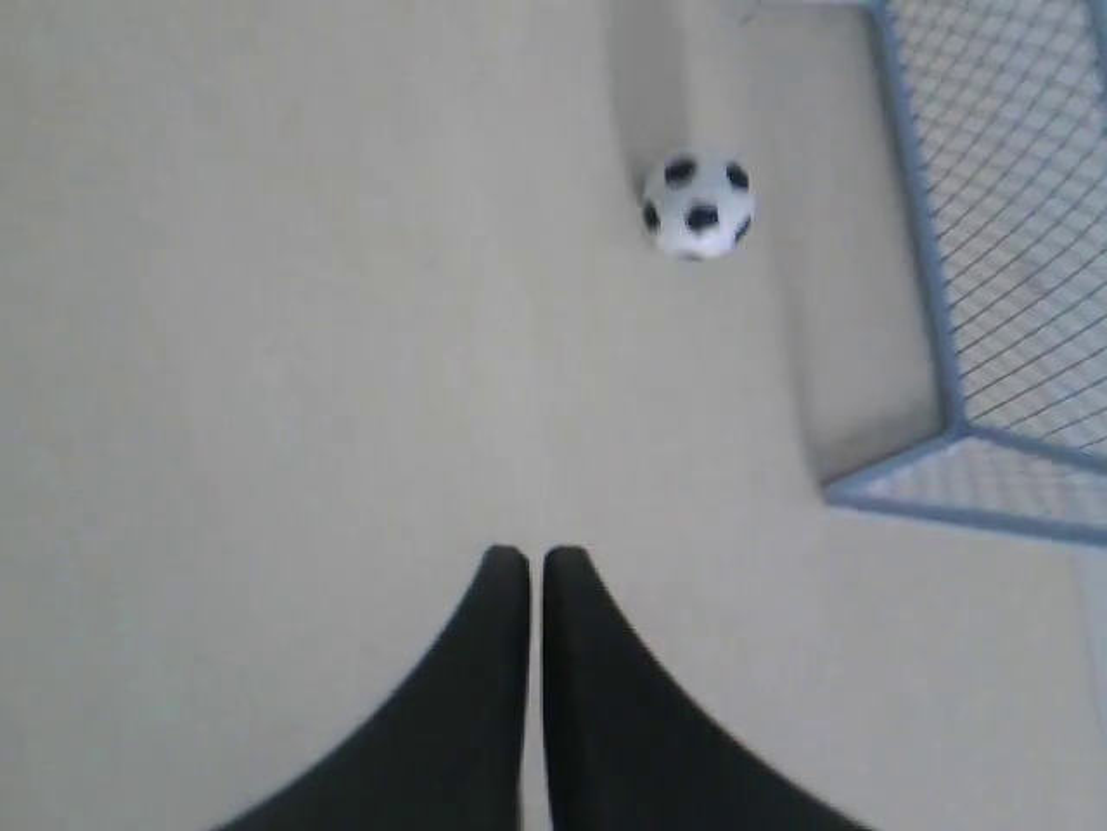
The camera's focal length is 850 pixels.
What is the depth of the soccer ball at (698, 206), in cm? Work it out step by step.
Actual span: about 3.8 cm
Endpoints: (642, 206), (753, 206)
Apparent span = 753 - 642 = 111 px
Depth = focal length * actual span / apparent span = 850 * 3.8 / 111 = 29.1 cm
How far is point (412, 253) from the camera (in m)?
0.243
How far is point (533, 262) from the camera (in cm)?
26.5
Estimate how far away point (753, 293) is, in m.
0.316
